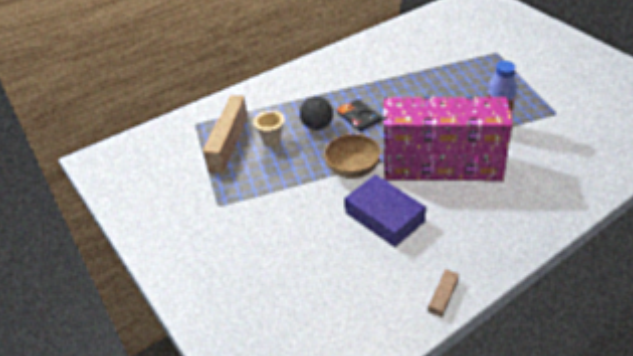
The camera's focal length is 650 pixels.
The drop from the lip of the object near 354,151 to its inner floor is 2.9 cm.
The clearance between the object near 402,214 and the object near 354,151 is 1.3 cm.
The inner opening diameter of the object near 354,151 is 8.2 cm.
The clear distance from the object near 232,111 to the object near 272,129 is 3.3 cm.
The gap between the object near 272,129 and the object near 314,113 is 3.1 cm.
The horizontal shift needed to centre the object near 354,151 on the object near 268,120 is 15.1 cm.
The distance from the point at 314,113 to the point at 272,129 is 7.3 cm.
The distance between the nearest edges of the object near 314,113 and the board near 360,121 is 2.2 cm.
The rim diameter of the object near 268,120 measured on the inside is 4.0 cm.
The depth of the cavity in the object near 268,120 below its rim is 4.0 cm.
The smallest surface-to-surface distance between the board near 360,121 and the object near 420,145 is 6.5 cm.
